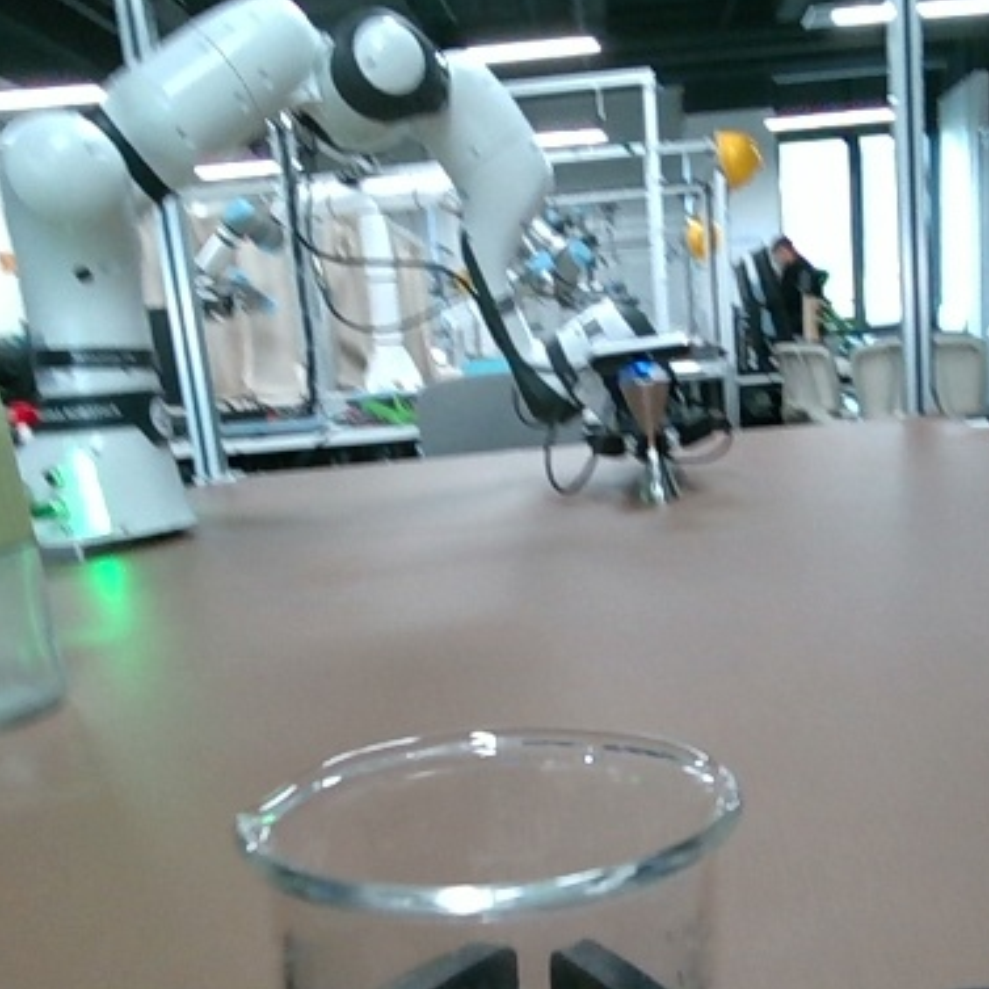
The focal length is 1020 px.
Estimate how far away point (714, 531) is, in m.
0.84
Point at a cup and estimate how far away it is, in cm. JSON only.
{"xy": [494, 893], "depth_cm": 9.4}
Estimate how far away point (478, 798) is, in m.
0.13
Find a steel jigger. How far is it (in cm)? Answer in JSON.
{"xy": [646, 386], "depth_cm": 99.9}
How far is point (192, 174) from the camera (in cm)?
103.3
